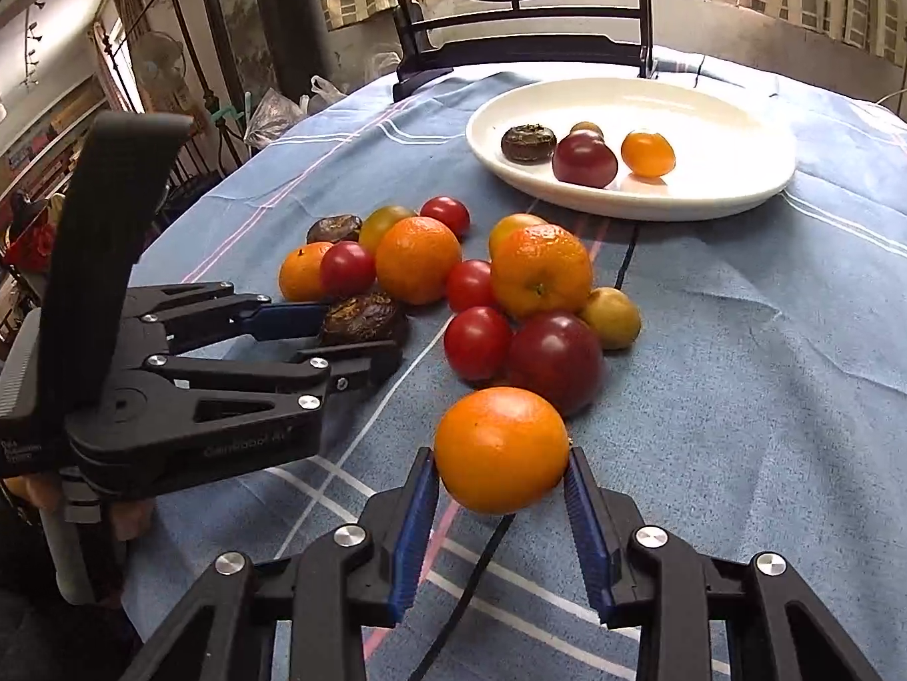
Ignore everything else; how wide is the large orange fruit seen at x=501, y=447? Reply in plain English. Answer: I'd estimate 3.7 cm.
Which of these is closer to the viewer: the orange tomato seen at x=645, y=151 or the large orange fruit seen at x=501, y=447? Reply in plain English. Answer: The large orange fruit, by the look of it.
